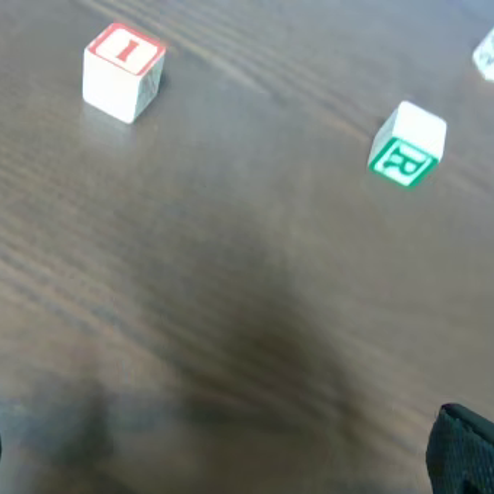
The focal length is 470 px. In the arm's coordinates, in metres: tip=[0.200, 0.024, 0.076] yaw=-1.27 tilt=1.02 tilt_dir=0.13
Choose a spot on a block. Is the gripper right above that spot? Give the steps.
Block: at (407, 146)
Going straight down, the gripper lands at: (140, 477)
Error right in the picture ~ 0.126 m
Error up in the picture ~ 0.166 m
Picture right, in the arm's axes = (cos(yaw), sin(yaw)) = (cos(-1.27), sin(-1.27)) = (0.296, -0.955)
Picture up, in the arm's axes = (-sin(yaw), cos(yaw)) = (0.955, 0.296)
Move = error right * picture right + error up * picture up = 0.126 * (0.296, -0.955) + 0.166 * (0.955, 0.296) = (0.196, -0.071) m
Goal = tip + move = (0.200, 0.024) + (0.196, -0.071) = (0.396, -0.047) m
Length of the move = sqrt(0.196**2 + (-0.071)**2) = 0.208 m
Lined up (within 0.02 m)? 0.208 >= 0.02, so no
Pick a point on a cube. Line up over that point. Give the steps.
Cube: at (124, 55)
Going straight down, the gripper lands at: (140, 477)
Error right in the picture ~ -0.028 m
Error up in the picture ~ 0.180 m
Picture right, in the arm's axes = (cos(yaw), sin(yaw)) = (cos(-1.27), sin(-1.27)) = (0.296, -0.955)
Picture up, in the arm's axes = (-sin(yaw), cos(yaw)) = (0.955, 0.296)
Move = error right * picture right + error up * picture up = -0.028 * (0.296, -0.955) + 0.180 * (0.955, 0.296) = (0.164, 0.080) m
Goal = tip + move = (0.200, 0.024) + (0.164, 0.080) = (0.364, 0.104) m
Length of the move = sqrt(0.164**2 + 0.080**2) = 0.182 m
Lined up before the move (within 0.02 m)? 0.182 >= 0.02, so no
